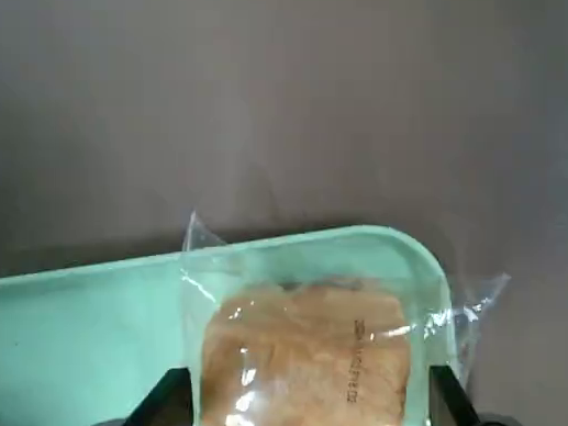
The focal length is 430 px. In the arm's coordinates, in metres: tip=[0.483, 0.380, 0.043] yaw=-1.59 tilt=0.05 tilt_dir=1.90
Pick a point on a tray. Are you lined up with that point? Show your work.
Tray: at (80, 340)
Spot straight below the gripper: (314, 371)
Gap right in the picture ≈ -0.112 m
Gap up in the picture ≈ -0.004 m
Picture right, in the arm's axes = (cos(yaw), sin(yaw)) = (cos(-1.59), sin(-1.59)) = (-0.019, -1.000)
Picture up, in the arm's axes = (-sin(yaw), cos(yaw)) = (1.000, -0.019)
Move = gap right × picture right + gap up × picture up = -0.112 × (-0.019, -1.000) + (-0.004) × (1.000, -0.019) = (-0.002, 0.112) m
Target = tip + move = (0.483, 0.380) + (-0.002, 0.112) = (0.481, 0.492) m
Length of the move = √((-0.002)² + 0.112²) = 0.112 m
Lined up (within 0.02 m)? 0.112 ≥ 0.02, so no
